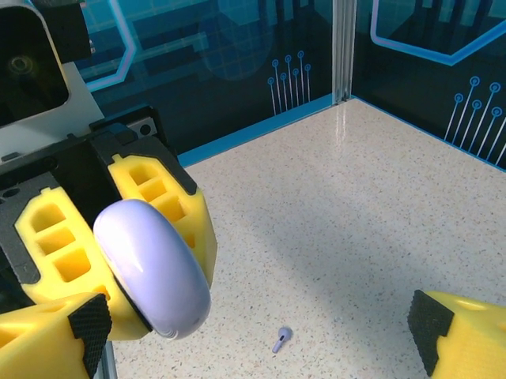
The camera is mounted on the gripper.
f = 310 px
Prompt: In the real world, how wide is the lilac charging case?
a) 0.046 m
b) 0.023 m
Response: b) 0.023 m

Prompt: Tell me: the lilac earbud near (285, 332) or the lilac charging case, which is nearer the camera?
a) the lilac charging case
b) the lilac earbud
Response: a) the lilac charging case

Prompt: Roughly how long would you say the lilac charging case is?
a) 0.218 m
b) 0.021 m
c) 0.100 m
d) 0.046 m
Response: d) 0.046 m

